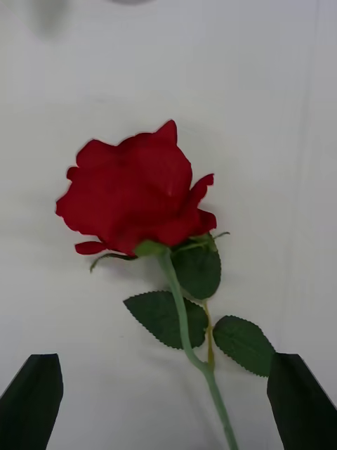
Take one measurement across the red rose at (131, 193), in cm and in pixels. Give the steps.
Real size ≈ 7.4 cm
Edge pixels: (56, 212), (191, 178)
Size in pixels = √((191 − 56)² + (212 − 178)²) = 139 px
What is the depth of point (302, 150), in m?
0.21
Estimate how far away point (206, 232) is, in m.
0.17
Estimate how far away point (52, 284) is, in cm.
18.7
